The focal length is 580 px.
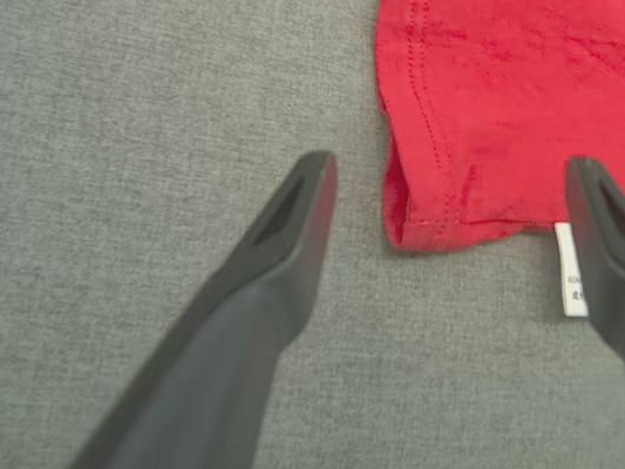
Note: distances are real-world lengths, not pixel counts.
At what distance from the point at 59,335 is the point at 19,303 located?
1.3cm

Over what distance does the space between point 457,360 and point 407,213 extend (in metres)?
0.050

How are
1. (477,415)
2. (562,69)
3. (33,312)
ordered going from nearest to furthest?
1. (33,312)
2. (477,415)
3. (562,69)

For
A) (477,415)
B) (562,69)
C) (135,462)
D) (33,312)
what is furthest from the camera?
(562,69)

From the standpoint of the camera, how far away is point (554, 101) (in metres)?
0.205

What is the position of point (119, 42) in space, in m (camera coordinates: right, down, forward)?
(-0.058, -0.059, 0.181)

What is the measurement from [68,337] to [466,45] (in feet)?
0.505

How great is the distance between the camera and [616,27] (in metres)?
0.211

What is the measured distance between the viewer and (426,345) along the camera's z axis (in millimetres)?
181

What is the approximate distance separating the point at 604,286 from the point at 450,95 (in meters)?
0.130

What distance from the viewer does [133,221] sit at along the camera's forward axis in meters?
0.170

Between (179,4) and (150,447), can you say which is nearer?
(150,447)

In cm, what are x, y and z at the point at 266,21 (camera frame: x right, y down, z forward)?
(-1.6, -7.3, 19.3)

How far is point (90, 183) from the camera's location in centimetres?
17.0

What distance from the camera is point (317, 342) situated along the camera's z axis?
0.573ft

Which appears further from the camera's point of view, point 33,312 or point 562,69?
point 562,69

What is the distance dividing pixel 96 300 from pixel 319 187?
0.094m

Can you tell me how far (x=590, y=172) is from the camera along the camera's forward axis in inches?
3.54

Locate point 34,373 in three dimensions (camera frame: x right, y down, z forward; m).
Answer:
(-0.066, 0.033, 0.161)

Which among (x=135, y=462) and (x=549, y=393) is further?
(x=549, y=393)

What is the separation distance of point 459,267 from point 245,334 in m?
0.126

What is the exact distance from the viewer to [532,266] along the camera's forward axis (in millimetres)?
193

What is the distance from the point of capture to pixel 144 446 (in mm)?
64
